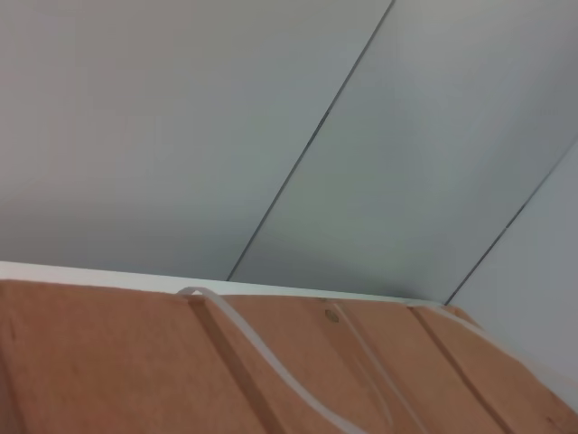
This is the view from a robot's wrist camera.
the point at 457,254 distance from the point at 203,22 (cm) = 56.1
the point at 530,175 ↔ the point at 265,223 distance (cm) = 42.4
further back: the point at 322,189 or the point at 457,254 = point at 457,254
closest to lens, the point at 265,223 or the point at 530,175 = point at 265,223
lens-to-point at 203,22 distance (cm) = 55.4
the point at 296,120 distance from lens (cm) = 66.0
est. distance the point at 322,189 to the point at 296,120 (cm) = 11.5
